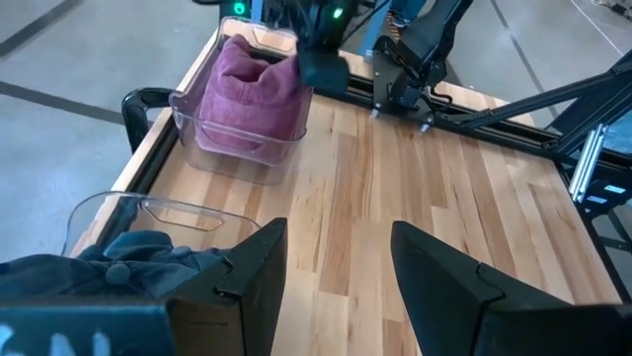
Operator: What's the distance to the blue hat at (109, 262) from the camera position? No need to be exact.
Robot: 10 in
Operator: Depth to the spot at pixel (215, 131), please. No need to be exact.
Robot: 15 in
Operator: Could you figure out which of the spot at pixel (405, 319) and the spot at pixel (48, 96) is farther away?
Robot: the spot at pixel (48, 96)
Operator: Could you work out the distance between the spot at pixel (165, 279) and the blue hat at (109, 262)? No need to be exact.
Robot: 2 in
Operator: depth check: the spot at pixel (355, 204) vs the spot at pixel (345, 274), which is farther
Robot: the spot at pixel (355, 204)
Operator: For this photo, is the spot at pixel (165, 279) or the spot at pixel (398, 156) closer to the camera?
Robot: the spot at pixel (165, 279)
